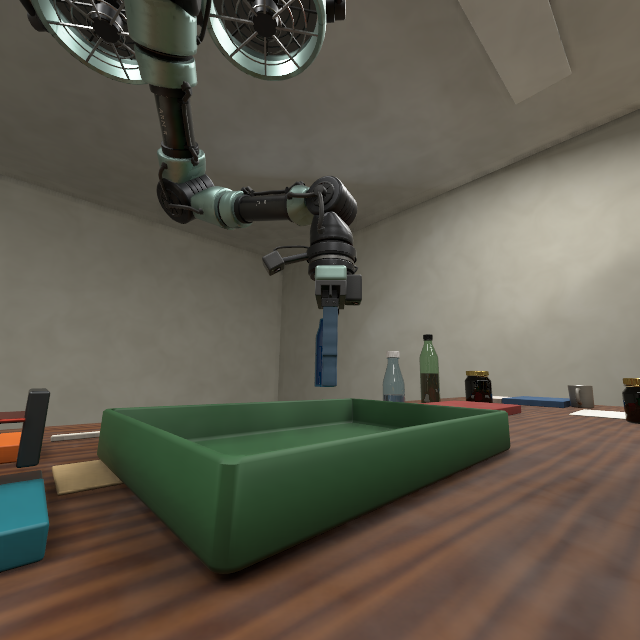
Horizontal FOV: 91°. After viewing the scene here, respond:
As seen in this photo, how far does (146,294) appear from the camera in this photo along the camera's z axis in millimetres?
4381

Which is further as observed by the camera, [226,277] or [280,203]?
[226,277]

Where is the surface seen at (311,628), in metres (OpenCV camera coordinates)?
(-0.003, 0.115, 0.116)

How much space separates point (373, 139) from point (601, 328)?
2.513m

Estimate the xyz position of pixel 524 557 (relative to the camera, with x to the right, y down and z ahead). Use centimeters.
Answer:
(10.8, 12.5, 16.5)

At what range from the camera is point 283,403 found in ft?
1.638

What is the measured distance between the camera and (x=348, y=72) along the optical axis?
227.1cm

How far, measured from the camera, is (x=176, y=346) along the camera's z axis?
4568 millimetres

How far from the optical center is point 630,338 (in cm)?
239.4

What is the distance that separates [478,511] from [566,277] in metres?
3.280

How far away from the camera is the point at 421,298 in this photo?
12.336ft

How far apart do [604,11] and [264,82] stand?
2.170m

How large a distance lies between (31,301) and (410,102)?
441.5cm

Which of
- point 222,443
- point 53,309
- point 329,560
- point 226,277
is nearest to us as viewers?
point 329,560

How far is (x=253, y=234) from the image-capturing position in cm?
491.6

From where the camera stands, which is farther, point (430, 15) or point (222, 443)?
point (430, 15)

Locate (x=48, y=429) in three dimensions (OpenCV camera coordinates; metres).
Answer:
(-0.438, 0.177, 0.506)

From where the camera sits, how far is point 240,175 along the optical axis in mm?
3466

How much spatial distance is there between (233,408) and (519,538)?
34.9cm

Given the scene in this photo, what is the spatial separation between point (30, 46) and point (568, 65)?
367.6 centimetres

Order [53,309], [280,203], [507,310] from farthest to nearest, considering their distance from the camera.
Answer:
[53,309] → [507,310] → [280,203]

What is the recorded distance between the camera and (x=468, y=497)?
9.74 inches

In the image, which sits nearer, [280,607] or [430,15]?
[280,607]
